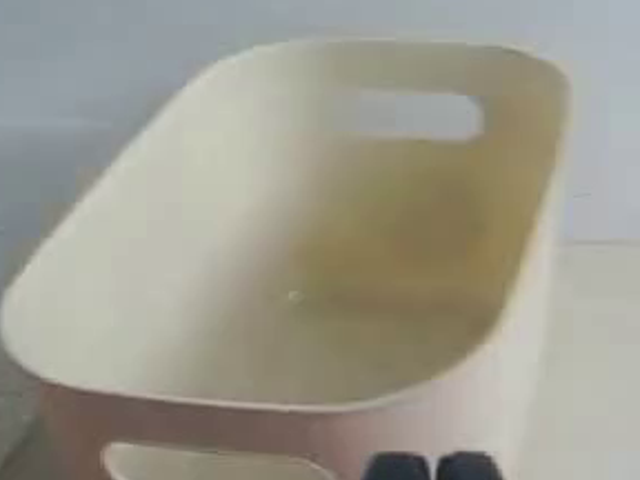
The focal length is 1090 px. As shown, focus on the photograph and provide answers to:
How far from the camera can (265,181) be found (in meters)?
0.566

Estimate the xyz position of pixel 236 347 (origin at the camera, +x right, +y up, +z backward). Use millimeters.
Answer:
(-42, -54, -559)

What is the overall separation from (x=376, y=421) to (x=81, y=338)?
0.451ft

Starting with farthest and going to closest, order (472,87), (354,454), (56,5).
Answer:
(56,5), (472,87), (354,454)

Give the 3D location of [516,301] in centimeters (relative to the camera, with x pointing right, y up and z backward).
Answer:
(6.6, -2.1, -36.4)

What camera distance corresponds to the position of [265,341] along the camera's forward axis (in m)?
0.571

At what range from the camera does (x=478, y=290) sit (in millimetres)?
564

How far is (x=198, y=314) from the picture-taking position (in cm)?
53.1

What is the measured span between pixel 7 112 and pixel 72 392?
0.321m

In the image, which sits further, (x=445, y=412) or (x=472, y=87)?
(x=472, y=87)

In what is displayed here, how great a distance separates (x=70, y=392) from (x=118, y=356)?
0.088m

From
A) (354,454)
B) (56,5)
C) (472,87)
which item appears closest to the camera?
(354,454)

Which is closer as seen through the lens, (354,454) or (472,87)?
(354,454)

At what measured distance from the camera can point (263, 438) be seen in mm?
337

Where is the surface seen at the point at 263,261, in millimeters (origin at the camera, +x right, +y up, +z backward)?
(-29, -11, -578)

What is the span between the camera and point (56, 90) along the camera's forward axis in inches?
24.42

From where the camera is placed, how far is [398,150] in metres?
0.556

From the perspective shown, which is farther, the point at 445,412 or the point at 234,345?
the point at 234,345

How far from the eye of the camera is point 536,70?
0.492m

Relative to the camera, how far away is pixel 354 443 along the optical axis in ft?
1.083

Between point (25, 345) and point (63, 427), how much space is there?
32 millimetres

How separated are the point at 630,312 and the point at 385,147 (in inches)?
5.94

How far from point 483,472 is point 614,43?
45.0 centimetres
